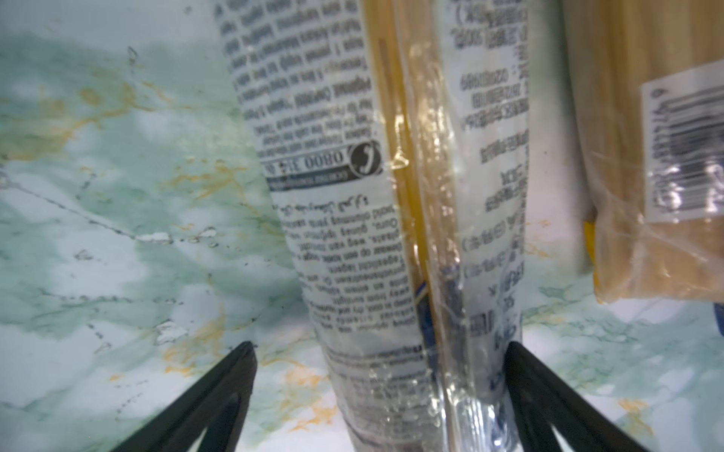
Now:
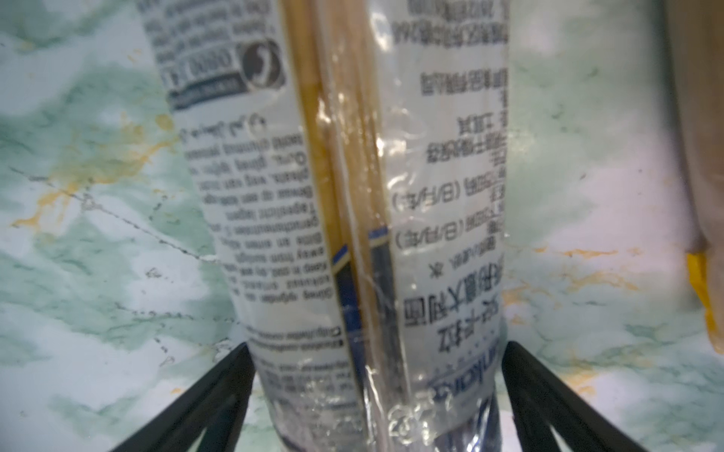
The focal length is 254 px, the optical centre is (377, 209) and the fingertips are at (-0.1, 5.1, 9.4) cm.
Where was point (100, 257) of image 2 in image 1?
[20, 239]
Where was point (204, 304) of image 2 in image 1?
[143, 285]
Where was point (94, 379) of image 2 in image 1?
[18, 372]
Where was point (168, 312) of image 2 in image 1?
[102, 295]
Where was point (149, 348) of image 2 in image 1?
[82, 335]
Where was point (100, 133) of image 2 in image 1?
[14, 107]
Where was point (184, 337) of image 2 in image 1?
[121, 321]
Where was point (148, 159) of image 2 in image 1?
[71, 135]
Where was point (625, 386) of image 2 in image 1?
[541, 341]
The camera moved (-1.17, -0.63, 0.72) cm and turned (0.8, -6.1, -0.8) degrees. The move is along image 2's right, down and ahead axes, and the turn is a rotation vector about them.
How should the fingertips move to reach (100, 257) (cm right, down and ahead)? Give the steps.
Same point in image 1: (20, 239)
Lens distortion: small, but non-square pixels can throw off triangulation
Depth ≈ 8.7 cm
Right of the camera = (x − centre x) × depth / focal length = (100 − 377) × 8.7 / 254 = -9.5 cm
Down from the camera = (y − centre y) × depth / focal length = (257 − 209) × 8.7 / 254 = 1.6 cm
Offset = (right, down, depth) − fingertips = (-9.5, 1.6, 8.7) − (-0.1, 5.1, 9.4) = (-9.4, -3.5, -0.7) cm
Between the fingers? no
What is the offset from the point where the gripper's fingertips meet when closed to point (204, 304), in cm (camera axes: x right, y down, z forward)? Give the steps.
Same point in image 1: (143, 285)
Lens distortion: small
With the camera's turn undone = (143, 285) rotated by (-0.8, 6.1, 0.8) degrees = (187, 279)
Shift in y = 279 − 304 = -25 px
Pixels from centre = 279 − 209 = 70 px
Depth = (focal length × move down − pixels from centre × move ahead) / shift = (254 × (-0.63) − 70 × 0.72) / (-25) = (-160.02 − 50.4) / (-25) = -210.42 / (-25) = 8.4 cm
Right of the camera ≈ -5.8 cm
Down from the camera ≈ 2.9 cm
Offset = (right, down, depth) − fingertips = (-5.8, 2.9, 8.4) − (-0.1, 5.1, 9.4) = (-5.7, -2.2, -1.0) cm
Between the fingers? no
